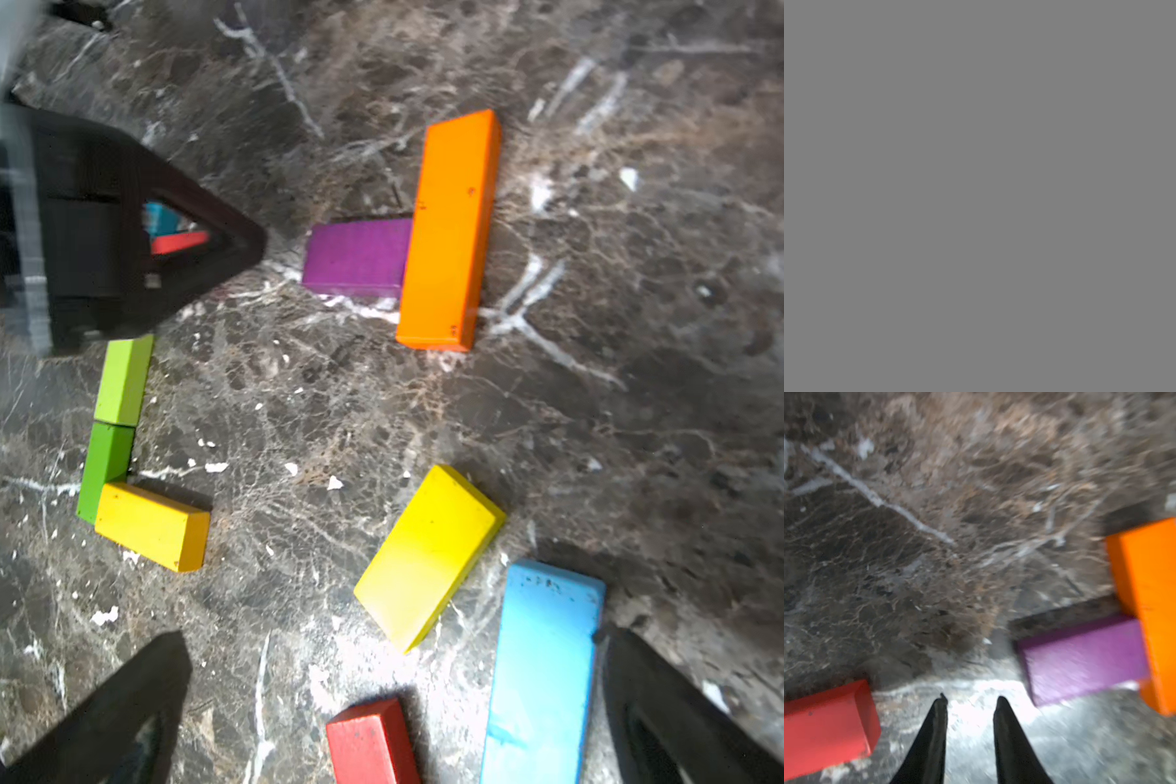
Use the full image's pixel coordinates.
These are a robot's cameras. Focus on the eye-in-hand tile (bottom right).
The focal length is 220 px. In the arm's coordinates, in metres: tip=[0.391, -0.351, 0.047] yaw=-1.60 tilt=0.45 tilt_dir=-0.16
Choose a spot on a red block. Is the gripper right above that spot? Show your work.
Red block: pixel (801, 732)
Going straight down, the gripper lands at: (964, 681)
Offset right in the picture: about -0.077 m
Offset up in the picture: about -0.015 m
Picture right, in the arm's axes = (cos(yaw), sin(yaw)) = (cos(-1.60), sin(-1.60)) = (-0.029, -1.000)
Picture up, in the arm's axes = (-sin(yaw), cos(yaw)) = (1.000, -0.029)
Move = offset right * picture right + offset up * picture up = -0.077 * (-0.029, -1.000) + (-0.015) * (1.000, -0.029) = (-0.013, 0.077) m
Goal = tip + move = (0.391, -0.351) + (-0.013, 0.077) = (0.378, -0.274) m
Distance to move = sqrt((-0.013)^2 + 0.077^2) = 0.078 m
Lined up (within 0.02 m)? 0.078 >= 0.02, so no
